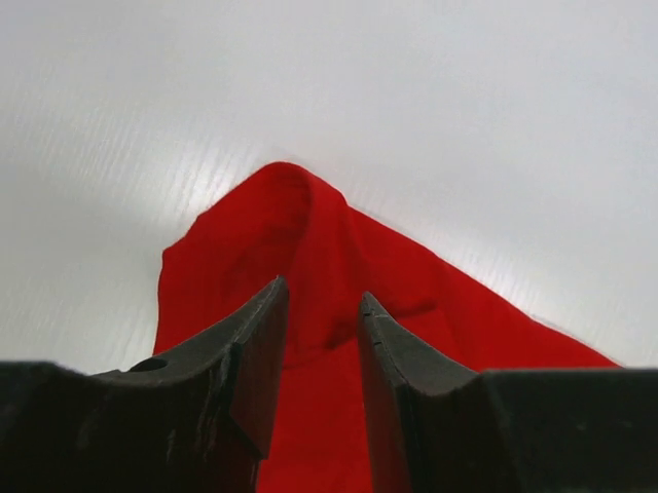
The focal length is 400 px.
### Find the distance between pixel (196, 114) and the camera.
21.7 centimeters

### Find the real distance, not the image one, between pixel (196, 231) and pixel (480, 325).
16.6 centimeters

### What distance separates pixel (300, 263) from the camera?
21.4 centimeters

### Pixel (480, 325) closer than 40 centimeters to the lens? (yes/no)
Yes

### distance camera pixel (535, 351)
23.8 centimeters

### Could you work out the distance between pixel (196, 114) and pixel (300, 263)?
9.9 centimeters

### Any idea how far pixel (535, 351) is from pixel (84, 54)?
30.0 centimeters

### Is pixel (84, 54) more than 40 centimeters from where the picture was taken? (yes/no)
No

